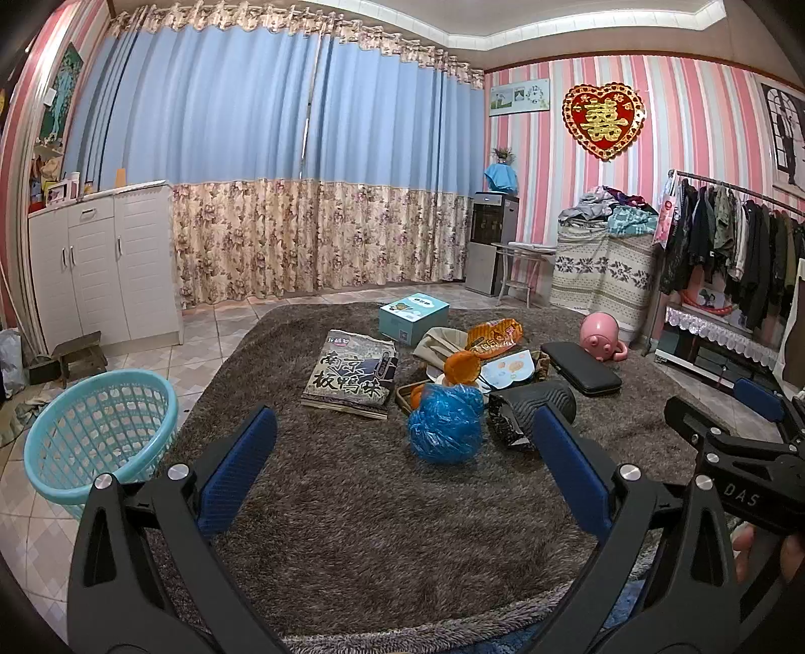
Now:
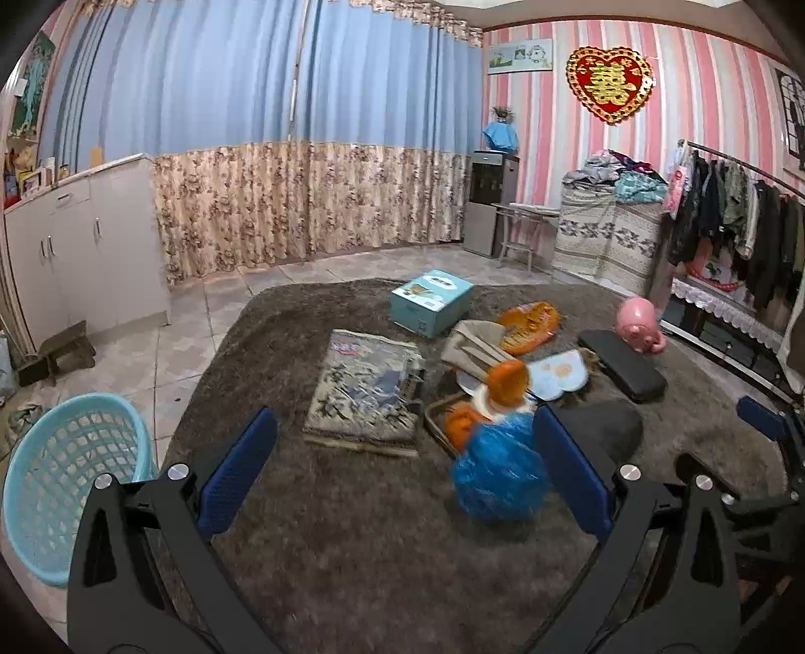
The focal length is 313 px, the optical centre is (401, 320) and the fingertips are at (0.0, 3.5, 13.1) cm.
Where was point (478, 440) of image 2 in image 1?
[427, 397]
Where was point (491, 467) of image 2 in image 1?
[435, 415]
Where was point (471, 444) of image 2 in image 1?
[422, 400]
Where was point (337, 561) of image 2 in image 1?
[316, 481]
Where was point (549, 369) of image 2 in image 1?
[504, 366]
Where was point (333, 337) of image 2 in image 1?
[330, 334]
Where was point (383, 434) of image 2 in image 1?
[361, 400]
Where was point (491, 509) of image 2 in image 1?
[436, 449]
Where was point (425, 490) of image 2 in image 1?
[390, 441]
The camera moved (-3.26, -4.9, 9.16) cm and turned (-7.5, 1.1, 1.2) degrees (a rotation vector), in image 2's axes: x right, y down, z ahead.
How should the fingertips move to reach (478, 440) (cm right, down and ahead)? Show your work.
In image 1: (427, 397)
Lens distortion: too large to triangulate
Estimated depth ≈ 19.7 cm
Right of the camera ≈ 5.3 cm
Down from the camera ≈ 8.2 cm
From the fingertips = (right, down, depth) - fingertips = (5.3, 8.2, 19.7) - (0.0, 3.5, 13.1) = (5.3, 4.7, 6.6) cm
Between the fingers? no
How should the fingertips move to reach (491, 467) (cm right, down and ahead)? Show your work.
In image 1: (435, 415)
Lens distortion: too large to triangulate
Estimated depth ≈ 18.2 cm
Right of the camera ≈ 5.9 cm
Down from the camera ≈ 9.6 cm
From the fingertips = (right, down, depth) - fingertips = (5.9, 9.6, 18.2) - (0.0, 3.5, 13.1) = (5.9, 6.1, 5.1) cm
Between the fingers? no
